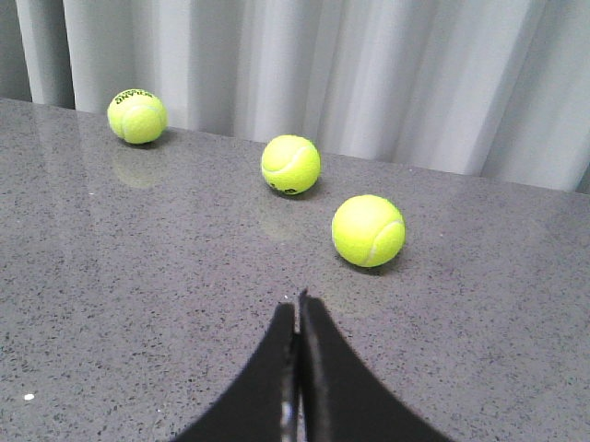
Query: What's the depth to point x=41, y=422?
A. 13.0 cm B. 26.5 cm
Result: B
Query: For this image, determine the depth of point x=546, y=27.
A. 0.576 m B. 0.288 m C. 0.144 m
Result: A
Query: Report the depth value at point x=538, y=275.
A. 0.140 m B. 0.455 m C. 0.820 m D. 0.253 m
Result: B
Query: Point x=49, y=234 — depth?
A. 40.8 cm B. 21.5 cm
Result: A
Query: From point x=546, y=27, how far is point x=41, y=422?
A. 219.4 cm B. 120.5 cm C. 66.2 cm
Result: C
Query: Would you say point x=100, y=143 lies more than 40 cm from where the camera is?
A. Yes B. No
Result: A
